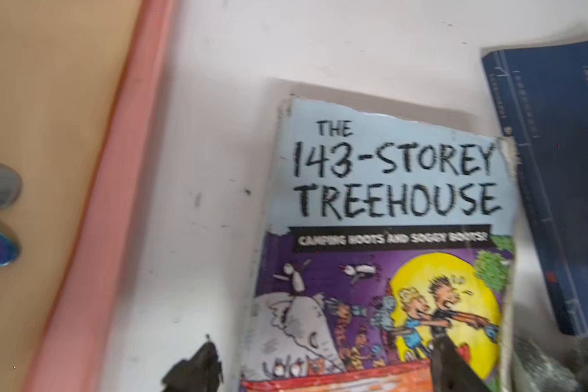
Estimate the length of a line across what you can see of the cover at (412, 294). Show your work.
Real size ≈ 12.5 cm
Edge pixels: (258, 275), (503, 306)
Apparent size = √((503 - 258)² + (306 - 275)²) = 247 px
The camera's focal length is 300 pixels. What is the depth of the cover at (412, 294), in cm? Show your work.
Depth = focal length · real size / apparent size = 300 · 12.5 / 247 = 15.2 cm
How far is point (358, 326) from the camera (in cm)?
14.1
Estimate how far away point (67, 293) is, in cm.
12.9
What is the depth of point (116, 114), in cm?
14.5
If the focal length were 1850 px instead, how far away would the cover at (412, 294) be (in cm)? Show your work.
Depth = focal length · real size / apparent size = 1850 · 12.5 / 247 = 93.6 cm
